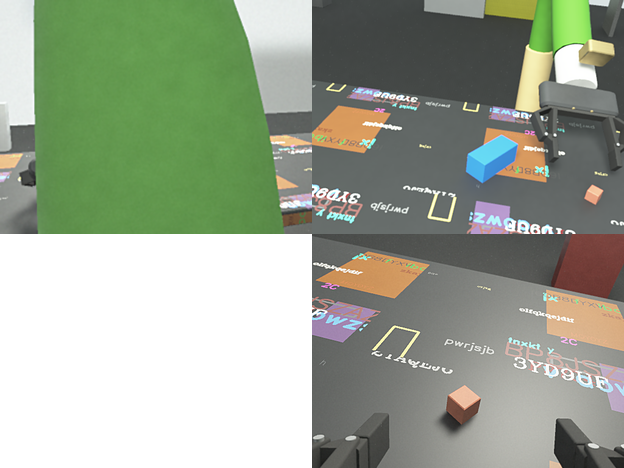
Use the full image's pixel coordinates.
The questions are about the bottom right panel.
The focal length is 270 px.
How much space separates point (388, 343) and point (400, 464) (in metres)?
0.133

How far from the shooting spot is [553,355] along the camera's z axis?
298 mm

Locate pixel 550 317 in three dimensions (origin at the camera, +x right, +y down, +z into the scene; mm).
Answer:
(112, -46, 369)

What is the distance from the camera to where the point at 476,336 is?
308 millimetres

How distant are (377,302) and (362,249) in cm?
19.7

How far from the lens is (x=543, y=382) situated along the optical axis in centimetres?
26.1

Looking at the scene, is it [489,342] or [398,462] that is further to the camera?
[489,342]

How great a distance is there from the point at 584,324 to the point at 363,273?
32.4cm

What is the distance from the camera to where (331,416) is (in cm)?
20.2

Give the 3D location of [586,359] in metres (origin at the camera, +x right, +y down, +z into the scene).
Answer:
(0.131, 0.009, 0.301)

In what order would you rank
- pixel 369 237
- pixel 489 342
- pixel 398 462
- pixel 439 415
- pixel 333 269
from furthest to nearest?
1. pixel 369 237
2. pixel 333 269
3. pixel 489 342
4. pixel 439 415
5. pixel 398 462

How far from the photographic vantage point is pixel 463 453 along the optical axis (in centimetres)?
19.2

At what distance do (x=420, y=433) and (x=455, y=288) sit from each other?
251 mm

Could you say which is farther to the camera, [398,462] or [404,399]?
[404,399]

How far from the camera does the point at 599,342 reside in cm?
33.4

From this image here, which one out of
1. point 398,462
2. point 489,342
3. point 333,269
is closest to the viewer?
point 398,462

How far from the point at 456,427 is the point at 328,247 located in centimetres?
41.7

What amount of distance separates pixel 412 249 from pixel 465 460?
2363 millimetres

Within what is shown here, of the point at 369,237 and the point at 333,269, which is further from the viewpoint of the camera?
the point at 369,237

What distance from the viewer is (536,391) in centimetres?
25.0

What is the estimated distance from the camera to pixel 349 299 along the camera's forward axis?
0.337 metres

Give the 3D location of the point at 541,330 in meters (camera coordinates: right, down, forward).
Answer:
(0.091, -0.025, 0.337)

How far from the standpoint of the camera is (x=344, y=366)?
24.5 centimetres
